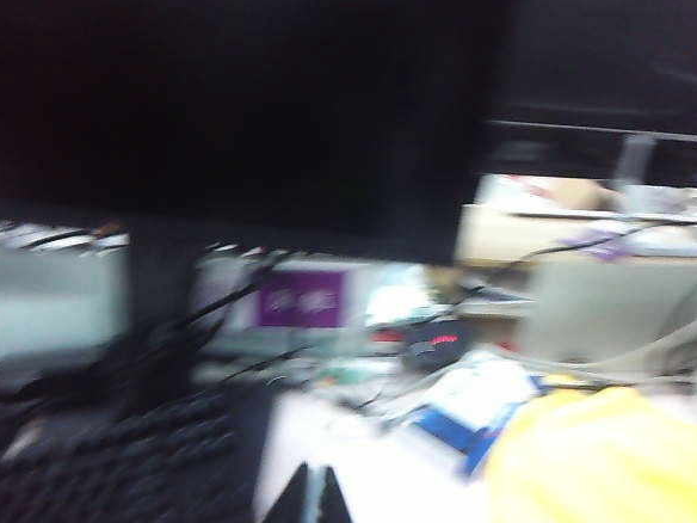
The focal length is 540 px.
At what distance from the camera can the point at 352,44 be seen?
35.2 cm

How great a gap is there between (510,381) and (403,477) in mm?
182

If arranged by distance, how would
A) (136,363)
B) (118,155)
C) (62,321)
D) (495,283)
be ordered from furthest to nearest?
1. (495,283)
2. (62,321)
3. (136,363)
4. (118,155)

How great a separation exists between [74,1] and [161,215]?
0.154 meters

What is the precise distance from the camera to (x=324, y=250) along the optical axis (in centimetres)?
42.5

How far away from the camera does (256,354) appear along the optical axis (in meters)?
0.652

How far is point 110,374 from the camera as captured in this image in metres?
0.599

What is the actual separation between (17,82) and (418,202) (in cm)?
29.6

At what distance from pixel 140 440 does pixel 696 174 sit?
81.4 centimetres

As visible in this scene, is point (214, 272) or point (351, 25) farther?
point (214, 272)

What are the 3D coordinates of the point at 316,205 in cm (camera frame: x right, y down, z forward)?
(-2.4, -4.2, 40.6)

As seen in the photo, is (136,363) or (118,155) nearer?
(118,155)

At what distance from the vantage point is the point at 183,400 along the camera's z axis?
1.862ft

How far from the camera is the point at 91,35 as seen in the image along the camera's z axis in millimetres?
370

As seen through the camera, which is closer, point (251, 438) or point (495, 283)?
point (251, 438)

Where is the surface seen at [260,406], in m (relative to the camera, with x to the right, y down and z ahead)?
(-0.099, 0.164, 0.620)

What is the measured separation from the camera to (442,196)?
0.390m

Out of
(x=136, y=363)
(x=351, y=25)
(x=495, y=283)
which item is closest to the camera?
(x=351, y=25)

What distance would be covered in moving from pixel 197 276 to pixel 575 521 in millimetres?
448

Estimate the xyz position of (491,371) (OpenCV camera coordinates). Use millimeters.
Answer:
(176, 136, 665)

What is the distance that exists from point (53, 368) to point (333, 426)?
31.0 centimetres

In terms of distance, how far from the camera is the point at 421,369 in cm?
67.6

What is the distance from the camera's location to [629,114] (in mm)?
743
